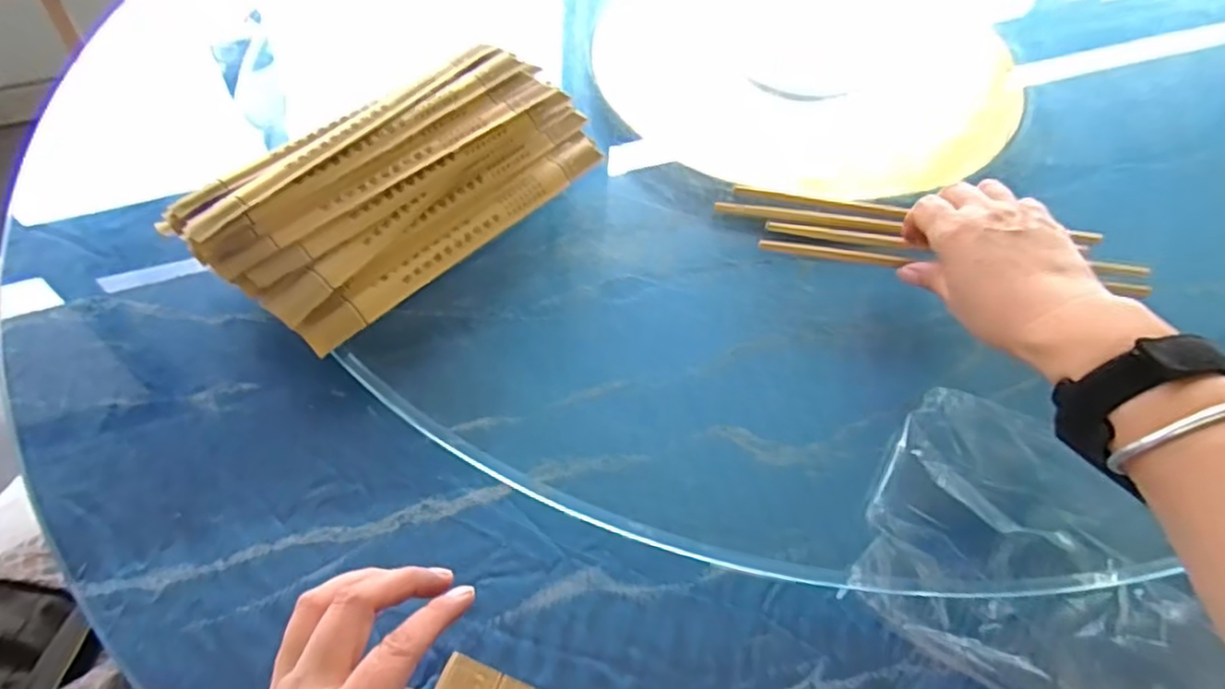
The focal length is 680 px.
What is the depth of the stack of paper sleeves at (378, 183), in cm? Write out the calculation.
Opposite edges: (227, 281), (538, 68)
Physical span ≈ 25.7 cm
Span in the image = √((538 − 227)² + (281 − 68)²) = 377 px
Depth = focal length × physical span ÷ span in the image = 680 × 25.7 ÷ 377 = 46.4 cm
